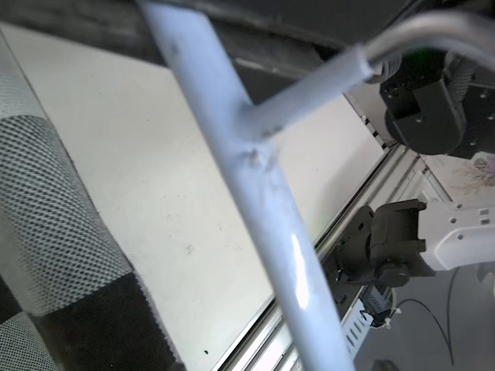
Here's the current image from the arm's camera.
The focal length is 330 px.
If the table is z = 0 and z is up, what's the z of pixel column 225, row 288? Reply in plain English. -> Its height is 0.0 cm.
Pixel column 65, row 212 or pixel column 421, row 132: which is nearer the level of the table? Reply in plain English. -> Pixel column 65, row 212 is lower.
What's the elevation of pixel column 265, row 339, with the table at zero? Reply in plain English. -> Its height is 0.0 cm.
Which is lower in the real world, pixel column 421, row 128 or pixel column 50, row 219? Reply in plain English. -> It's pixel column 50, row 219.
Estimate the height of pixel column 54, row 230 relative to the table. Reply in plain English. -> It's 23.6 cm up.
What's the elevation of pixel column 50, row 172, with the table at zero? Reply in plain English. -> It's 23.5 cm up.
